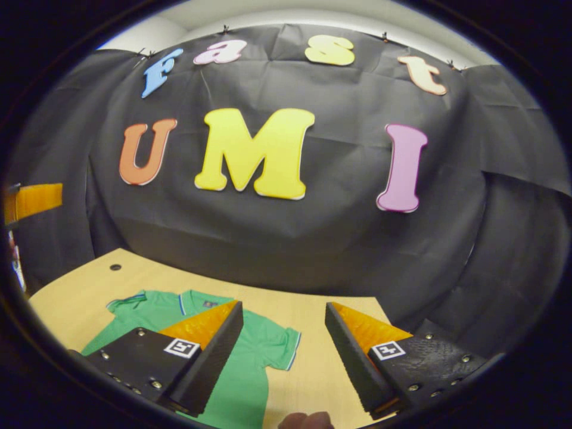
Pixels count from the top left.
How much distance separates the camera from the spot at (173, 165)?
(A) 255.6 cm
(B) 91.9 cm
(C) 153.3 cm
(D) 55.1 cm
(D) 55.1 cm
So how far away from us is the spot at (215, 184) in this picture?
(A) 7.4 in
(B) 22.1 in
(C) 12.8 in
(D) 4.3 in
(B) 22.1 in
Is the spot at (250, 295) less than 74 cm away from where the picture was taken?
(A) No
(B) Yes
(B) Yes
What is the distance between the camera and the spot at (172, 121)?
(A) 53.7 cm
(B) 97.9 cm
(A) 53.7 cm
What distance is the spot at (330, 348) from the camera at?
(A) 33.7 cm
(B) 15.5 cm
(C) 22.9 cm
(A) 33.7 cm
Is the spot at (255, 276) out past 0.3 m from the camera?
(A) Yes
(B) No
(A) Yes
